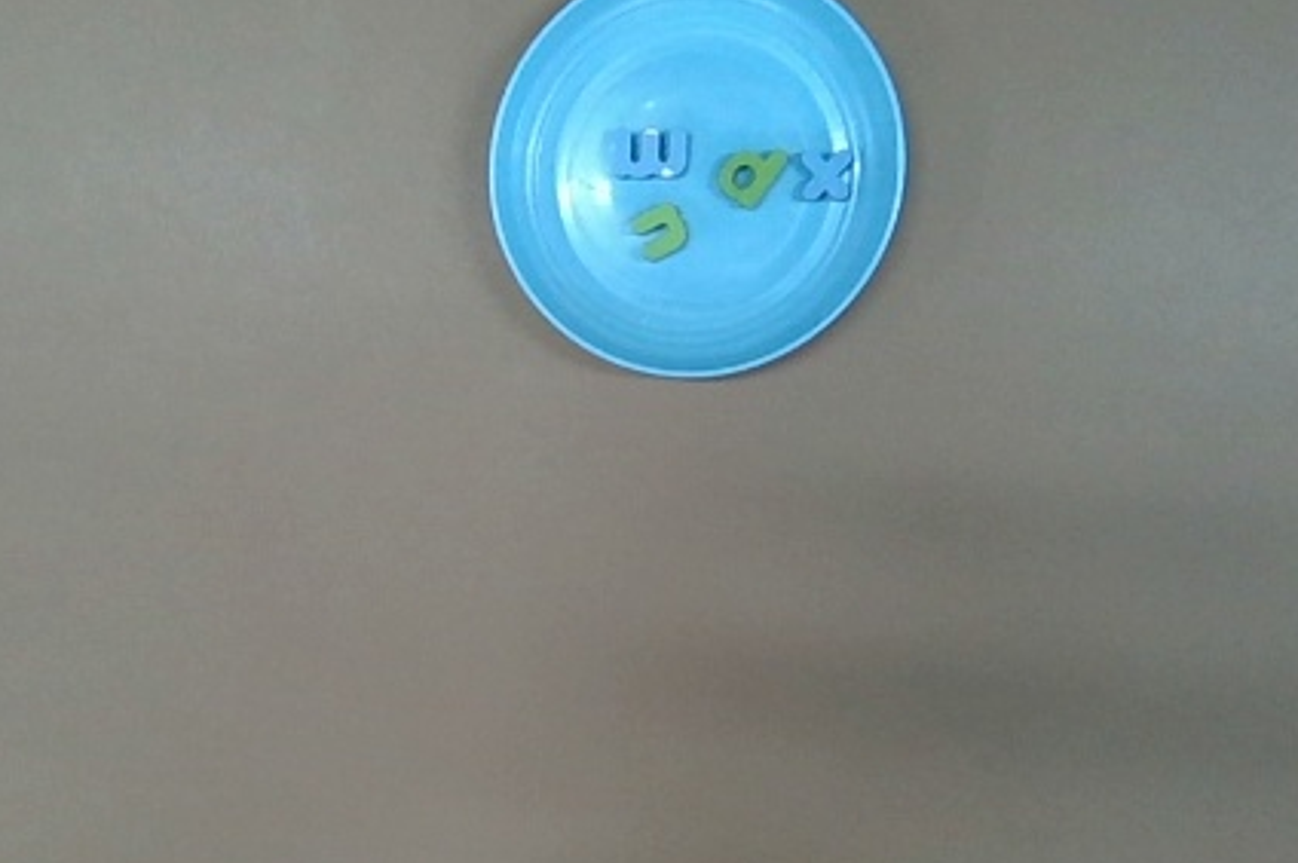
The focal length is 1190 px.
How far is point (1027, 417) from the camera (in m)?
0.601
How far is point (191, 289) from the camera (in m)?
0.633
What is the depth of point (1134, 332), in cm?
58.9
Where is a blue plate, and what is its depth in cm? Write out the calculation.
Location: (696, 154)
Edge pixels: (491, 165), (904, 165)
Apparent span = 904 − 491 = 413 px
Actual span ≈ 19.9 cm
Depth = focal length × actual span / apparent span = 1190 × 19.9 / 413 = 57.3 cm
